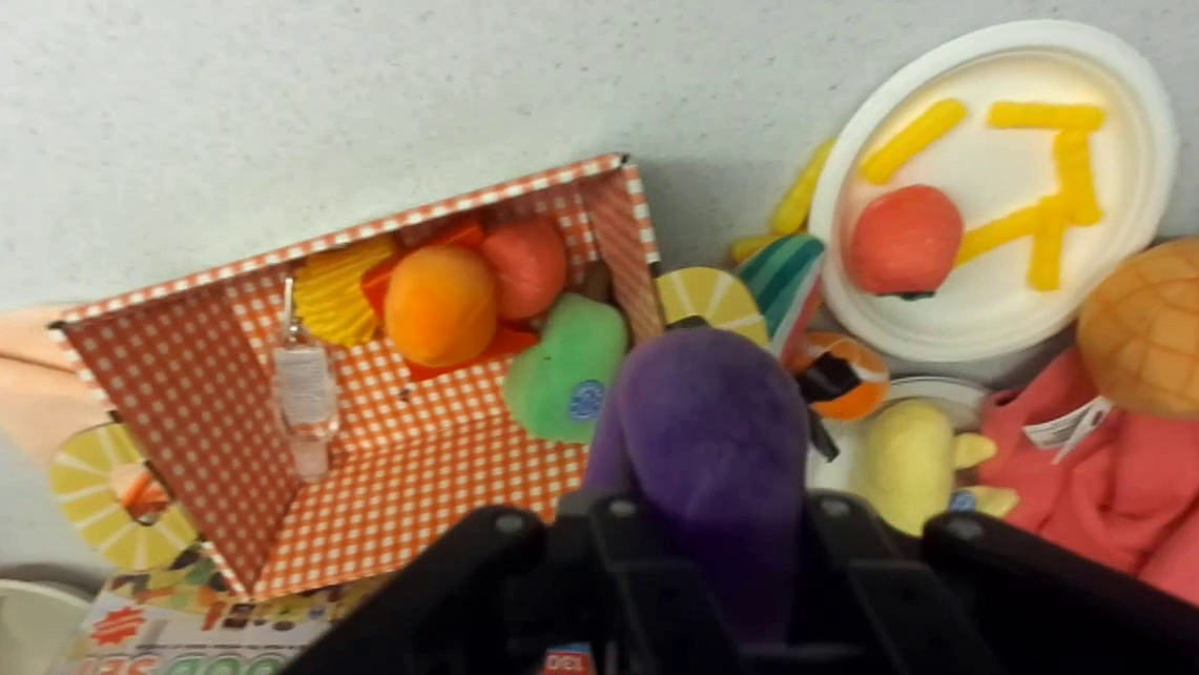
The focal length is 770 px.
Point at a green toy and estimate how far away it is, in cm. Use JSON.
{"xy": [566, 368], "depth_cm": 39.0}
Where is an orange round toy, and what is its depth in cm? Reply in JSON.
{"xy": [441, 304], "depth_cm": 34.0}
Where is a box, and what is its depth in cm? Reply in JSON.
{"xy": [165, 405], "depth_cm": 38.7}
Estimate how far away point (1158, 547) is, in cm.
47.5
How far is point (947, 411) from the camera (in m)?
0.463
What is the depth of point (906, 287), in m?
0.386
